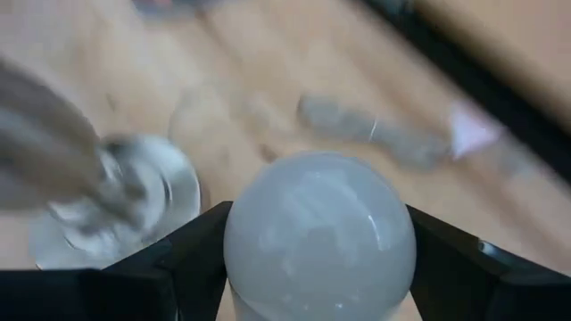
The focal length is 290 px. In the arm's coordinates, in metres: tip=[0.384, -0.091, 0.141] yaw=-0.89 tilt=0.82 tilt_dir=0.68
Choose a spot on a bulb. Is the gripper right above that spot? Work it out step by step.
Bulb: at (320, 234)
Spot straight below the gripper: (314, 210)
Gap right in the picture ≈ -0.003 m
Gap up in the picture ≈ -0.016 m
Picture right, in the arm's axes = (cos(yaw), sin(yaw)) = (cos(-0.89), sin(-0.89)) = (0.629, -0.777)
Picture up, in the arm's axes = (-sin(yaw), cos(yaw)) = (0.777, 0.629)
Move = gap right · picture right + gap up · picture up = -0.003 · (0.629, -0.777) + (-0.016) · (0.777, 0.629) = (-0.014, -0.008) m
New position = tip + move = (0.384, -0.091) + (-0.014, -0.008) = (0.370, -0.099) m
Distance to move = √((-0.014)² + (-0.008)²) = 0.016 m
Lined up (within 0.02 m)? 0.016 < 0.02, so yes
